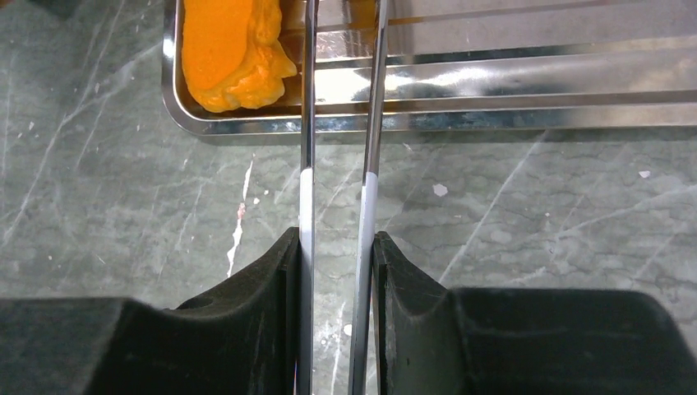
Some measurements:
| closer to camera (the spot at (168, 56) vs the spot at (408, 101)) | spot at (408, 101) |
| point-to-point distance the spot at (421, 199)–the spot at (103, 217) (cm) | 22.2 |
| line length the spot at (168, 56) to the spot at (423, 277) (cm) | 22.4 |
| camera range to the spot at (103, 217) (cm) | 25.2 |
| dist the spot at (405, 237) to the spot at (482, 39) (cm) | 11.5 |
| the spot at (421, 199) camera range (cm) | 19.8 |
| the spot at (482, 39) distance from lens (cm) | 19.1 |
| the spot at (405, 237) z-depth (cm) | 20.0 |
